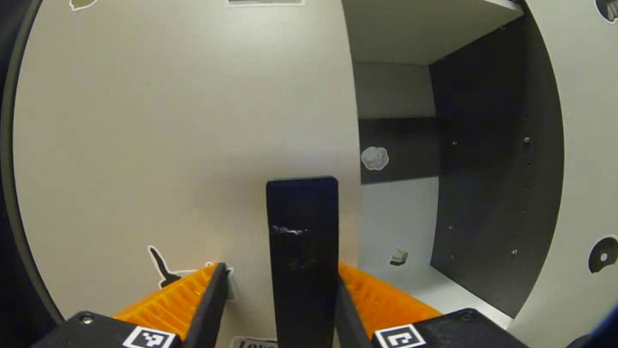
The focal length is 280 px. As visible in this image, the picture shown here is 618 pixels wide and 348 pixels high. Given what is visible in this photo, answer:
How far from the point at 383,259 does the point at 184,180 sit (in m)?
0.461

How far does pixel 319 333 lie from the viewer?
12.3cm

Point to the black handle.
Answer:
[301,272]

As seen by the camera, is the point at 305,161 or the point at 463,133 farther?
the point at 463,133

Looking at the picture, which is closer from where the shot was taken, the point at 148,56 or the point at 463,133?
the point at 148,56

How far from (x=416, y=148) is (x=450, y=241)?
0.668ft

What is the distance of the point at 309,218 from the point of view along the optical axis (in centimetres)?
11.0

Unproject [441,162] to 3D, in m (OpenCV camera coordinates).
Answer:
(0.243, -0.016, 0.457)

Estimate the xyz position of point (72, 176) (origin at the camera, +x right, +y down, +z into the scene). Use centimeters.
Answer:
(-14.6, 0.7, 12.5)

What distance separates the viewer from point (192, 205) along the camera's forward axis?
0.448ft

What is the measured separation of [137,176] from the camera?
13.1cm

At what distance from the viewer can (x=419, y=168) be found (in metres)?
0.467

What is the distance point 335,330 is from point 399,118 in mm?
404

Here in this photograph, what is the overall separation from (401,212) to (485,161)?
0.640ft

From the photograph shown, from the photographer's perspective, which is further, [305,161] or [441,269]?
[441,269]

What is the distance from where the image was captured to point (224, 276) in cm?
13.7

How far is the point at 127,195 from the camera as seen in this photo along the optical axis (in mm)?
131

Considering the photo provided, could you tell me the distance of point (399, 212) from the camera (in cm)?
48.1
